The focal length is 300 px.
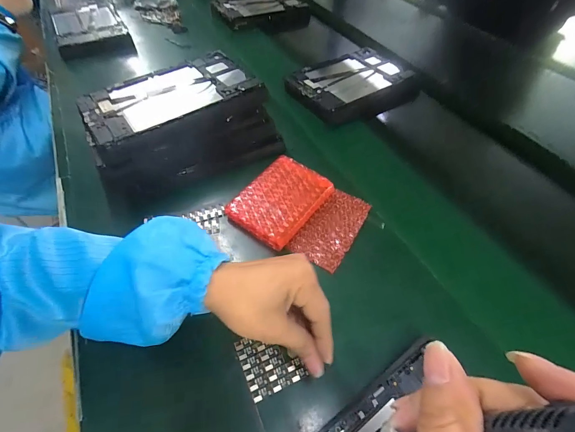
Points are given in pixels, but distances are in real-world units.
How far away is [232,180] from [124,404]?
0.302m

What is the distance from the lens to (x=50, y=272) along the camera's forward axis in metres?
0.241

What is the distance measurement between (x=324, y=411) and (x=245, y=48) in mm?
919

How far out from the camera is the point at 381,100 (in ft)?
1.894

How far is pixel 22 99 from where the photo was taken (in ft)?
2.344

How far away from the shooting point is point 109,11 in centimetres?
75.3

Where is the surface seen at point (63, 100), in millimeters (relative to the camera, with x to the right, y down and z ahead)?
(-463, -238, 626)

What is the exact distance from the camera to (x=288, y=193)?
0.398m

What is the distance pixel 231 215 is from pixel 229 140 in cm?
12.1

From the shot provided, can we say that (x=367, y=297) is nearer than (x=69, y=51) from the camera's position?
Yes

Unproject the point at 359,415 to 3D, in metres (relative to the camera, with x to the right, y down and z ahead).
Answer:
(0.061, 0.167, 0.253)

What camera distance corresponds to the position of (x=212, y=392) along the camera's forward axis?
28.8 cm

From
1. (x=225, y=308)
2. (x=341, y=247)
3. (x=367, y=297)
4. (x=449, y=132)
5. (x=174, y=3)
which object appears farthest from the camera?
(x=174, y=3)

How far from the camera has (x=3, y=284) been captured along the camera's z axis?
0.765 ft

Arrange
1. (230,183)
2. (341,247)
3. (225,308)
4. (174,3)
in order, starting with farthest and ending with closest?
(174,3)
(230,183)
(341,247)
(225,308)

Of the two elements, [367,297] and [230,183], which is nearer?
[367,297]

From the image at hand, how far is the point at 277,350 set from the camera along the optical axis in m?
0.308

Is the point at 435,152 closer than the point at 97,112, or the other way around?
the point at 97,112

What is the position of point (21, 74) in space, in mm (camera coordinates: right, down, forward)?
(-641, -341, 730)

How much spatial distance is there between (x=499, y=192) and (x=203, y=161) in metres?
0.607

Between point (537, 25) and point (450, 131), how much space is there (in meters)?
0.472

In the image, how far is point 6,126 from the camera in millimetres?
665

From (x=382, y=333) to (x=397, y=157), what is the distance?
43.6 centimetres
